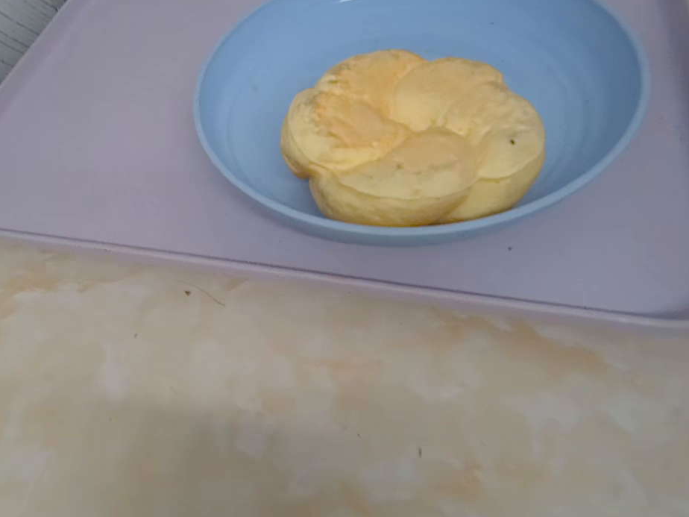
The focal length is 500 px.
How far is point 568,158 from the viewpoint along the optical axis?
0.237 m

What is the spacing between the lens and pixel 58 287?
0.205 metres

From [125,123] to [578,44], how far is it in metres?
0.225

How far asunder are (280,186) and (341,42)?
4.26 inches

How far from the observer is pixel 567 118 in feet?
0.838

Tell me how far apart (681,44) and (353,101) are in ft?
0.581

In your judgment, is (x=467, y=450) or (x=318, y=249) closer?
(x=467, y=450)

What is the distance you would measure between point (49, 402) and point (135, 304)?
0.052m

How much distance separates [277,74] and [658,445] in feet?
0.731

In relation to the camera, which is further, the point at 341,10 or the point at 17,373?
the point at 341,10

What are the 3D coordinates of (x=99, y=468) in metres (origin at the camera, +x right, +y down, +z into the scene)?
(-0.088, 0.071, 0.161)

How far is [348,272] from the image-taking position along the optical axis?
0.212 m

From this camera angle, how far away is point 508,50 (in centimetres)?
28.8

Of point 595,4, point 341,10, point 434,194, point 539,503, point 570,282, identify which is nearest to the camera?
point 539,503

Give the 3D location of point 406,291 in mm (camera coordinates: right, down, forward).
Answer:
(21, 12, 199)

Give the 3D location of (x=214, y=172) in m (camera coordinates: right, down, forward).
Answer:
(-0.065, -0.040, 0.245)

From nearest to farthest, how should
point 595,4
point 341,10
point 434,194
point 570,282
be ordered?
point 434,194, point 570,282, point 595,4, point 341,10

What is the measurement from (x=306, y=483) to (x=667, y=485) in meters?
0.107

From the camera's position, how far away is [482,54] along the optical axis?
0.289 metres

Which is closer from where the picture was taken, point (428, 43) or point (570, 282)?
point (570, 282)

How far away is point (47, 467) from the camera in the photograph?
0.159 metres

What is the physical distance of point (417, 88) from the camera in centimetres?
22.3

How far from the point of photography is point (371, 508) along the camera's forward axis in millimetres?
162
